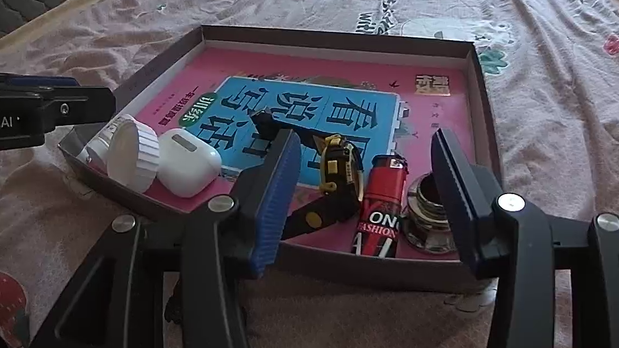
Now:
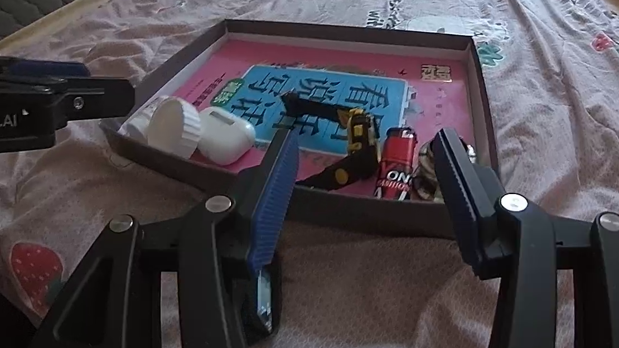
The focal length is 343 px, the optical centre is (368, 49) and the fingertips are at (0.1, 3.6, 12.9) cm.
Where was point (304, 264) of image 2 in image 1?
[273, 317]
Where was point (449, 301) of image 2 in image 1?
out of view
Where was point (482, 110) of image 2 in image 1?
[484, 127]
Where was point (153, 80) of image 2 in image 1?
[119, 95]
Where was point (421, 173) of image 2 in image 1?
[410, 216]
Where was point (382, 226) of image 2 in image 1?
[362, 278]
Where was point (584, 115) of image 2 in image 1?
[600, 132]
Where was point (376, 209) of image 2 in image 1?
[354, 262]
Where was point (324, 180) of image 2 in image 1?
[294, 224]
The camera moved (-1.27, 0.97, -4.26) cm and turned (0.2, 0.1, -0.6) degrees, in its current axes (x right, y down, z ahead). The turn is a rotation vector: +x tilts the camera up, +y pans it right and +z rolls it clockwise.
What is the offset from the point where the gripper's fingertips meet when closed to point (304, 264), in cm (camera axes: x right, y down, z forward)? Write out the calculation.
Match in image 1: (273, 317)
Lens distortion: too large to triangulate
Depth by eye ≈ 17.1 cm
Right of the camera ≈ -3.8 cm
Down from the camera ≈ 12.7 cm
Offset = (right, down, depth) − fingertips = (-3.8, 12.7, 17.1) − (0.1, 3.6, 12.9) = (-3.9, 9.1, 4.2) cm
Between the fingers? no
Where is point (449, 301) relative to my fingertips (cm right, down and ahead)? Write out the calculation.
Match in image 1: out of view, so can't triangulate
Depth by eye ≈ 13.9 cm
Right of the camera ≈ 4.2 cm
Down from the camera ≈ 13.1 cm
Offset = (right, down, depth) − fingertips = (4.2, 13.1, 13.9) − (0.1, 3.6, 12.9) = (4.1, 9.5, 1.0) cm
Between the fingers? no
